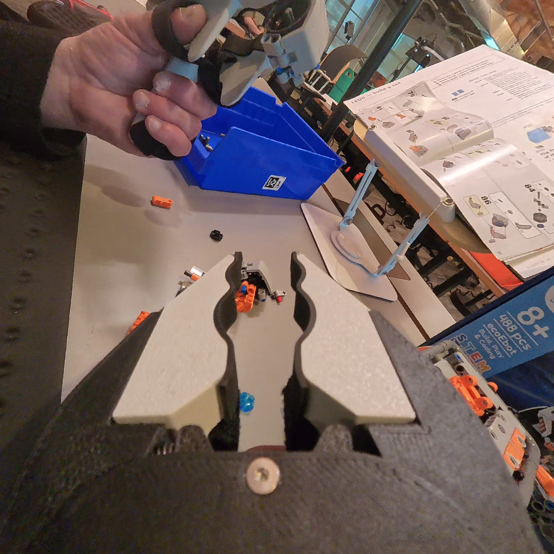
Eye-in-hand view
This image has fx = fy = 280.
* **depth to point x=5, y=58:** 8.8 inches
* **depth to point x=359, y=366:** 3.0 inches
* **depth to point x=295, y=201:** 22.3 inches
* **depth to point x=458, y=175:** 14.9 inches
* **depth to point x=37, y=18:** 16.3 inches
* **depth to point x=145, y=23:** 8.4 inches
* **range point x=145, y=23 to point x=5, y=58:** 4.8 inches
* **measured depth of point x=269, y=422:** 9.3 inches
